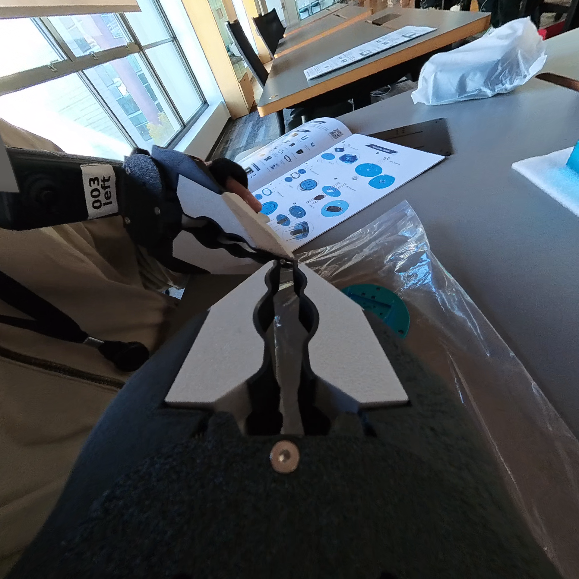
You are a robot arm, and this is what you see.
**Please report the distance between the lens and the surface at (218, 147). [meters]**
3.555 meters

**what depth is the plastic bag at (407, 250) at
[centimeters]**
24.2 centimeters

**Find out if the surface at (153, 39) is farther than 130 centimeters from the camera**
Yes

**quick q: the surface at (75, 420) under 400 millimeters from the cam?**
Yes

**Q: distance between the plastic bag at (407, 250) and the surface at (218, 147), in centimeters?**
405.8 centimeters

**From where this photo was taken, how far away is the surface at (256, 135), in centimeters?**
334.3 centimeters

